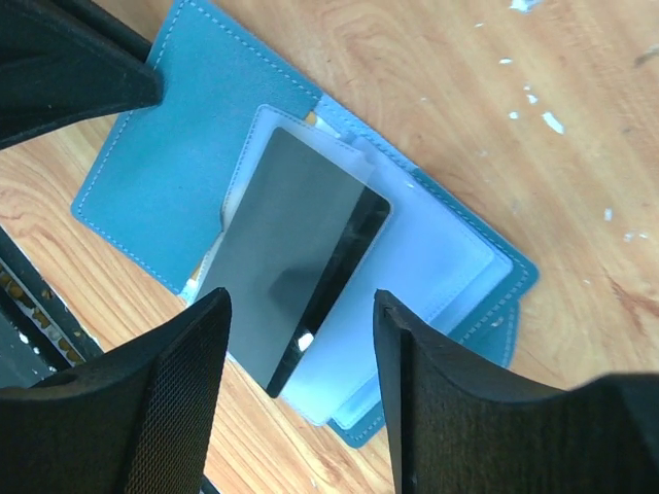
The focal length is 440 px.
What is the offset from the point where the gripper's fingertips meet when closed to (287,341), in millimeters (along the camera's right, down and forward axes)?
(-6, 15, 10)

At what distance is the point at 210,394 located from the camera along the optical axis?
0.122m

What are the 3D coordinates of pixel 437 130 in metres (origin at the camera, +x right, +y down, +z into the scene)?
(0.038, -0.042, 0.159)

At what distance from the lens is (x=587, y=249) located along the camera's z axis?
0.161 meters

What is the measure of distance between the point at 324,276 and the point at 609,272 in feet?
0.341

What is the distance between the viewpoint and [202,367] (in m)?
0.113

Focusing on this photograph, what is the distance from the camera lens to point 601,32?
0.143 m

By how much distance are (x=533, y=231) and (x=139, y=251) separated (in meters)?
0.156

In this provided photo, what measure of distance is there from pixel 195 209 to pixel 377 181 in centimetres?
7.2

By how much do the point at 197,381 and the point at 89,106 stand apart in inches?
4.10

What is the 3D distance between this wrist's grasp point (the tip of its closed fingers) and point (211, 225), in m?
0.052

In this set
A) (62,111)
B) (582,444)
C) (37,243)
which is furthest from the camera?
(37,243)

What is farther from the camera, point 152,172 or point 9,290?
point 9,290

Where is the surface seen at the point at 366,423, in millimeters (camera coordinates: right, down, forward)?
(15, 75, 189)

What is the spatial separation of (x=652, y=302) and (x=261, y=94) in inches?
6.32

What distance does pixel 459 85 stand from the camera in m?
0.154

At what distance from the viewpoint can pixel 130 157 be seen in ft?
0.572

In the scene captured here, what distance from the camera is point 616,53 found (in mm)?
144

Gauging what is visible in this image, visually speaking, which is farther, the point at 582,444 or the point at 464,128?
the point at 464,128

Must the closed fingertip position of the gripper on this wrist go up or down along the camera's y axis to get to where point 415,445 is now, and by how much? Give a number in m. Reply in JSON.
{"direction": "down", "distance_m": 0.020}

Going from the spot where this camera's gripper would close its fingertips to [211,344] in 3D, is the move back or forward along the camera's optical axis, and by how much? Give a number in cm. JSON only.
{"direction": "back", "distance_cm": 2.6}

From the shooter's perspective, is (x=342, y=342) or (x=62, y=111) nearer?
(x=62, y=111)

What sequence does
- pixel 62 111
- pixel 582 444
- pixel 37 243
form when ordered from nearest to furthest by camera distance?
pixel 582 444 → pixel 62 111 → pixel 37 243

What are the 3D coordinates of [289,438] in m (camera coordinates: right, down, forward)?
(-0.018, 0.088, 0.202)

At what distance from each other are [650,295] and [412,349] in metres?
0.120

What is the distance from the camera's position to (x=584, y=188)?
0.156 meters

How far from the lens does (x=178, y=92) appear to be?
0.163 metres
